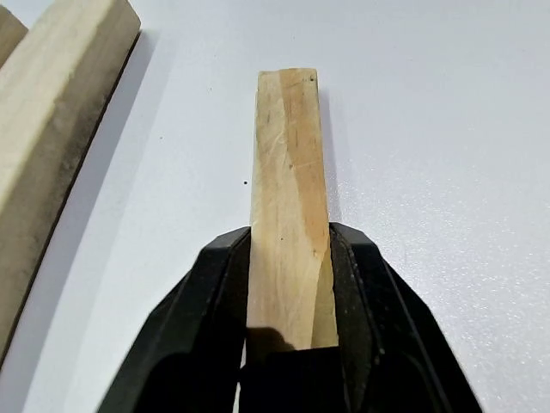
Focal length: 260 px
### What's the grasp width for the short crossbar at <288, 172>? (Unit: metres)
0.030 metres

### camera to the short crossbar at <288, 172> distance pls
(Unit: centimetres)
11.1 centimetres

